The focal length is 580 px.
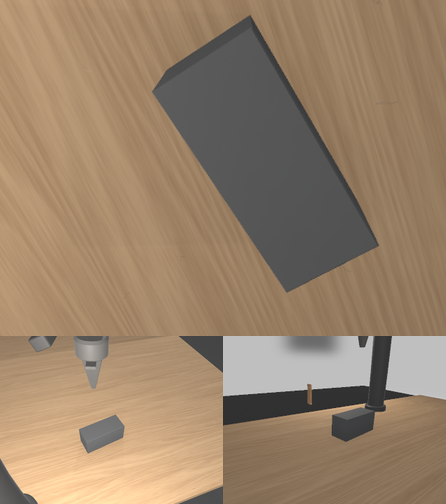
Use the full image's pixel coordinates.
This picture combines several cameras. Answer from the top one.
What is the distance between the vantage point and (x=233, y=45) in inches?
10.20

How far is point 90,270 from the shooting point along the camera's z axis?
0.367 metres

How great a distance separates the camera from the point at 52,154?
13.46 inches

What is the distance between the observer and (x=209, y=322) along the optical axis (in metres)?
0.377

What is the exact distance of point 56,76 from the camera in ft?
1.073

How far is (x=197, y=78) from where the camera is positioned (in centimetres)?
26.4

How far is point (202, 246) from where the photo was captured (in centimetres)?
35.9

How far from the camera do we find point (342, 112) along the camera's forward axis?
1.079ft
